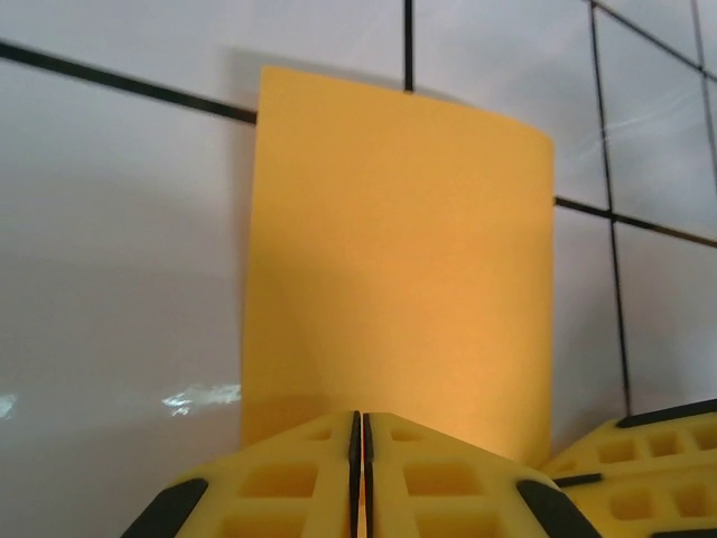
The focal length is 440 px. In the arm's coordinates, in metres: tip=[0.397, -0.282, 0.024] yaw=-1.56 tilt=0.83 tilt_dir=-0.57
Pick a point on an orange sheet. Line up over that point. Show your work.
Orange sheet: at (399, 280)
Where the gripper would land: (332, 425)
Offset right in the picture: about 0.018 m
Offset up in the picture: about 0.036 m
Picture right, in the arm's axes = (cos(yaw), sin(yaw)) = (cos(-1.56), sin(-1.56)) = (0.011, -1.000)
Picture up, in the arm's axes = (-sin(yaw), cos(yaw)) = (1.000, 0.011)
Move = offset right * picture right + offset up * picture up = 0.018 * (0.011, -1.000) + 0.036 * (1.000, 0.011) = (0.036, -0.018) m
New position = tip + move = (0.397, -0.282) + (0.036, -0.018) = (0.433, -0.300) m
Distance to move = sqrt(0.036^2 + (-0.018)^2) = 0.040 m
Lined up before the move (within 0.02 m)? 0.040 >= 0.02, so no
